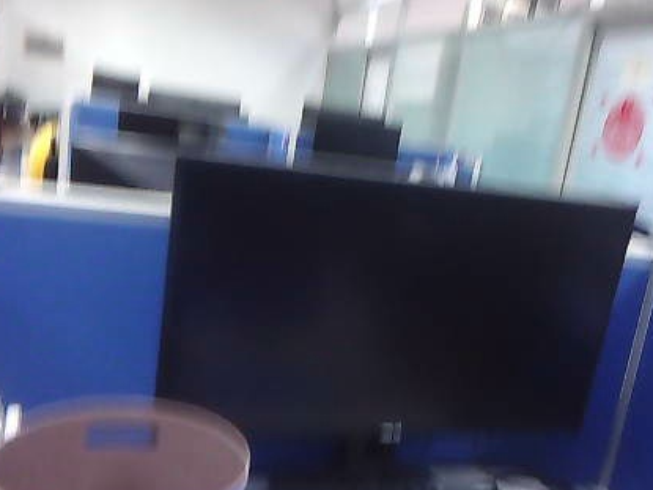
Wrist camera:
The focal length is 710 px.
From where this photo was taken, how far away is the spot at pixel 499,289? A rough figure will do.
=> approx. 93 centimeters
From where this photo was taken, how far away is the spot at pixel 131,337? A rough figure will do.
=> approx. 97 centimeters
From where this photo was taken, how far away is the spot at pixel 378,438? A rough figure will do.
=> approx. 95 centimeters
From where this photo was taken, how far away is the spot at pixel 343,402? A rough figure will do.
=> approx. 91 centimeters
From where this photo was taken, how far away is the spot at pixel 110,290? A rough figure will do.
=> approx. 95 centimeters
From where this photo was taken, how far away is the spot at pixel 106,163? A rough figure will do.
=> approx. 111 centimeters
